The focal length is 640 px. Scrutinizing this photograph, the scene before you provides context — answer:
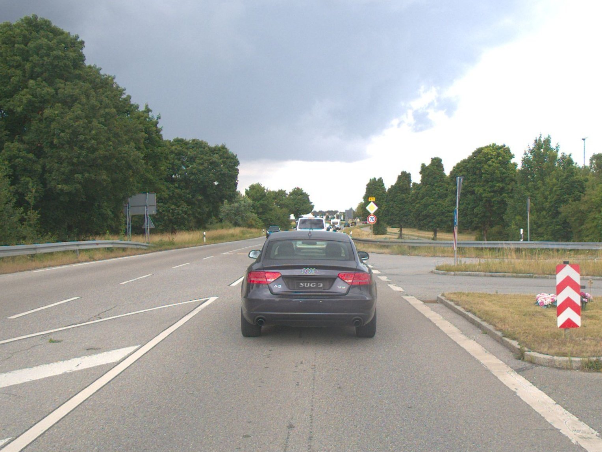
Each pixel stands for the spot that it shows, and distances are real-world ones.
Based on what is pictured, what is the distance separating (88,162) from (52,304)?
20.8m

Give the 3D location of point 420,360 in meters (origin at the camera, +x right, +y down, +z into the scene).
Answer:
(1.35, 1.44, 7.14)

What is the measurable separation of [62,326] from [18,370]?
2875 millimetres

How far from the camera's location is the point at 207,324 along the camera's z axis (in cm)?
971

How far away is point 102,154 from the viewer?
1251 inches

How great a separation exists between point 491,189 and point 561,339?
176 ft

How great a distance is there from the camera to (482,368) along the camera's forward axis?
6.86m

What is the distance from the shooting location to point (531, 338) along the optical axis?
302 inches

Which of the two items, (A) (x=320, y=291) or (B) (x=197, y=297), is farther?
(B) (x=197, y=297)

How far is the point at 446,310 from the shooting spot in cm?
1150

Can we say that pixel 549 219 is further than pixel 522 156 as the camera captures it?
No

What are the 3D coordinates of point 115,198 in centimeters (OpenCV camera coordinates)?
(-1039, -146, 3622)

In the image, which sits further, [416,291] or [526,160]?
[526,160]

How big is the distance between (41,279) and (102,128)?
53.5ft

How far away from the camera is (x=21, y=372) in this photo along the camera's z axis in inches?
257

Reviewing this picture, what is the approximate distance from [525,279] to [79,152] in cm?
2213

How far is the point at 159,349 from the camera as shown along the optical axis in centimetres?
781

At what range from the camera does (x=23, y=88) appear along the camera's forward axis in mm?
33194

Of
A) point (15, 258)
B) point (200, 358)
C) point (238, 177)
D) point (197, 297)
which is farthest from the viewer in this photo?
point (238, 177)

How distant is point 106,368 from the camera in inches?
266

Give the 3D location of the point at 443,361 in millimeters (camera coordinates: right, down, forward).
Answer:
(1615, 1459, 7147)

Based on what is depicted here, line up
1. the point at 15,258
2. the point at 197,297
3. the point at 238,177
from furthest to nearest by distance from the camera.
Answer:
the point at 238,177
the point at 15,258
the point at 197,297

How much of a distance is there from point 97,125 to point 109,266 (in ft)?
37.9
